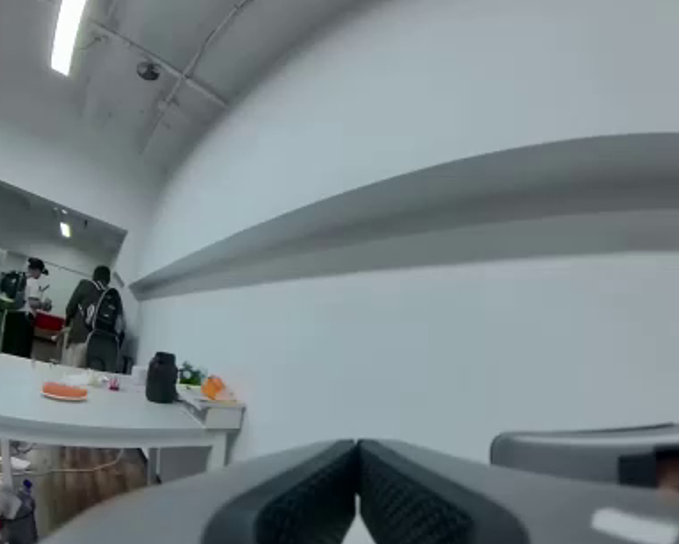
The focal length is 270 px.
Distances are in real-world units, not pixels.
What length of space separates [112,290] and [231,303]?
1558 mm

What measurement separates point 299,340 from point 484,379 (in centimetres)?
56.9

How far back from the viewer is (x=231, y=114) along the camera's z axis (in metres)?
1.905

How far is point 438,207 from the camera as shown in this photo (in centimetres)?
70.2

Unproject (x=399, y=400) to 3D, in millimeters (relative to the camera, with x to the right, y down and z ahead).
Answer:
(142, 304, 581)

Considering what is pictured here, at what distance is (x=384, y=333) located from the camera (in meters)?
0.675

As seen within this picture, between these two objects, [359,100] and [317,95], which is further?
[317,95]

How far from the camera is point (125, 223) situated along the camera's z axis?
8.881 ft

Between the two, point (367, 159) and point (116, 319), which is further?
point (116, 319)

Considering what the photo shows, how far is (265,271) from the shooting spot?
1124 millimetres

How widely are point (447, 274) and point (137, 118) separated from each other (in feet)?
12.047

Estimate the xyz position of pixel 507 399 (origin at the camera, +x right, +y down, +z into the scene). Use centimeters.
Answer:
(33.9, 24.8, 44.5)

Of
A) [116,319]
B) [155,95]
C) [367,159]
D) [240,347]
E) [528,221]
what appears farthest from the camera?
[155,95]

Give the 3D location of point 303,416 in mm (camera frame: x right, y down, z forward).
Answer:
(-112, 432, 729)

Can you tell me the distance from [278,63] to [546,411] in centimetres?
238.7

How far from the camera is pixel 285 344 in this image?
0.889 m

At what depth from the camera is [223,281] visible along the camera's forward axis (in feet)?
4.409

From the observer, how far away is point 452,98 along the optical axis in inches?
23.57

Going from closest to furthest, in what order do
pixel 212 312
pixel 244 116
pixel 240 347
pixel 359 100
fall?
pixel 359 100 → pixel 240 347 → pixel 212 312 → pixel 244 116

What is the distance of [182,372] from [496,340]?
1.248 metres

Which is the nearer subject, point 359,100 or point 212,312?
point 359,100

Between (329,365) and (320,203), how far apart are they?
46.8 centimetres

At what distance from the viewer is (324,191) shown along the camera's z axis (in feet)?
2.477
